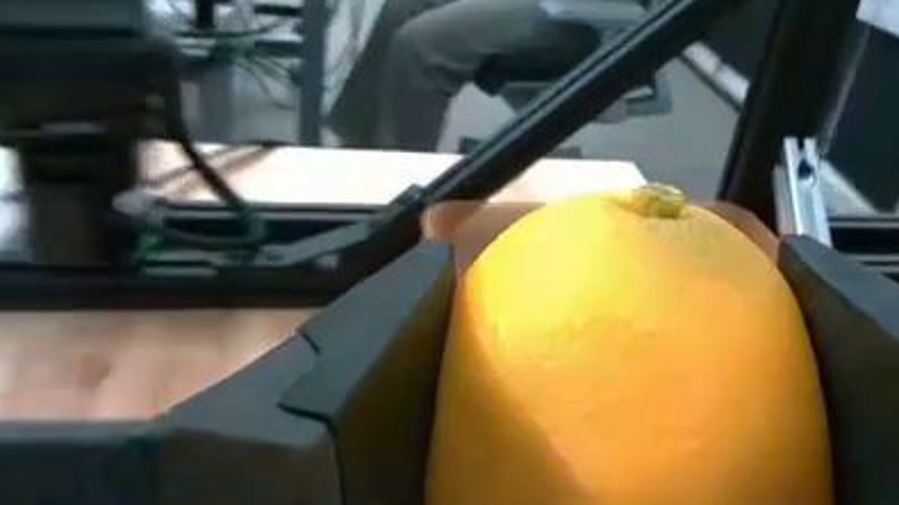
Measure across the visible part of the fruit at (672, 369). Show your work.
Real span ≈ 4.4 cm
Edge pixels: (442, 369), (815, 369)
Span in the image = 815 − 442 = 373 px
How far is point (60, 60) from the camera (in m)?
0.303
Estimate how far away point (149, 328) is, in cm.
35.6
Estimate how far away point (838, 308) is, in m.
0.084
